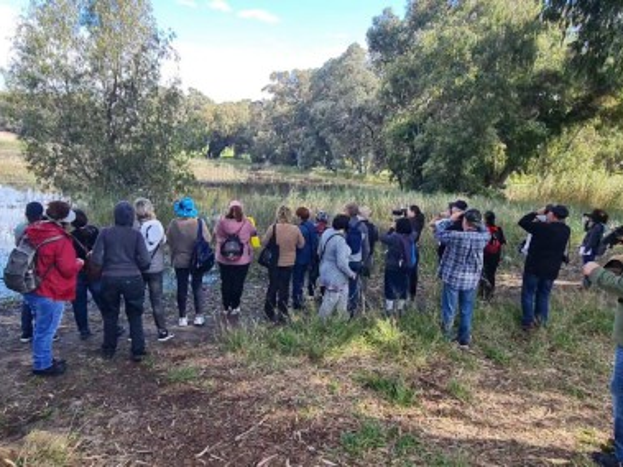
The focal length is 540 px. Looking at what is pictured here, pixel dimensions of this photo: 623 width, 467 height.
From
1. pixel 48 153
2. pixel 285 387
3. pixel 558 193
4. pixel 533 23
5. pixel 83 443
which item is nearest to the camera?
pixel 83 443

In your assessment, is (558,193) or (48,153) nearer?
(48,153)

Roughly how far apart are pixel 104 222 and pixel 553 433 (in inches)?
473

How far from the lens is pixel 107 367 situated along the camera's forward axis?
17.3 ft

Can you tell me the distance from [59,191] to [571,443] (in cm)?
1526

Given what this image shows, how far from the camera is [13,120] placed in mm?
15020

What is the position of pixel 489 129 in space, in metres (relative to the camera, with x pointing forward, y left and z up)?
(20.83, -6.89, 4.05)

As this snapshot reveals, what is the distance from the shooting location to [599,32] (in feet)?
30.6

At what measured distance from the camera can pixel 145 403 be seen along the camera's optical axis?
4413 millimetres

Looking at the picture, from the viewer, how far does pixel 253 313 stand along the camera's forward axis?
779 cm

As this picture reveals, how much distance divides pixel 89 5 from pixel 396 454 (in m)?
15.4

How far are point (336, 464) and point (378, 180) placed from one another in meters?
40.8

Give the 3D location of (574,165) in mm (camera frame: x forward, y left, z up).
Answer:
(22801, -11197, 2903)

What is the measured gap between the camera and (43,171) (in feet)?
49.8

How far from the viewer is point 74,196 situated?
15528 millimetres

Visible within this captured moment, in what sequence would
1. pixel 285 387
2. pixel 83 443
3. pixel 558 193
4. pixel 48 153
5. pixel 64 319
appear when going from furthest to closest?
pixel 558 193 > pixel 48 153 > pixel 64 319 > pixel 285 387 > pixel 83 443

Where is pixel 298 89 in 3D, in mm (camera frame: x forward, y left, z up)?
(60895, 1473, 16256)

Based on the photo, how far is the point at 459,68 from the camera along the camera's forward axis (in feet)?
69.9

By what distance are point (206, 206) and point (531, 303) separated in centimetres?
1048

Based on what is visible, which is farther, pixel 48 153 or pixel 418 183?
pixel 418 183

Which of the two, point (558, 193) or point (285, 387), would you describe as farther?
point (558, 193)

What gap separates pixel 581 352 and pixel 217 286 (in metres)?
5.71

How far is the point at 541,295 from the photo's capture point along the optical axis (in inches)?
268
